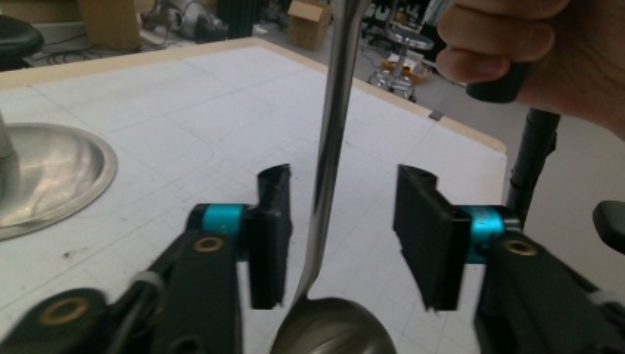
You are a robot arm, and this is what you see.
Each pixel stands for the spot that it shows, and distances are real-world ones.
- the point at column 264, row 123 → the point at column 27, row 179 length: 240 mm
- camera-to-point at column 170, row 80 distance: 445 mm
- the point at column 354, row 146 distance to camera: 412 mm
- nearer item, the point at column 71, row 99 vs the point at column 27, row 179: the point at column 27, row 179
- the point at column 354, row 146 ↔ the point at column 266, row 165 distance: 130 mm
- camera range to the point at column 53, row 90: 361 mm
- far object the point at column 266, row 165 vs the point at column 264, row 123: the point at column 264, row 123
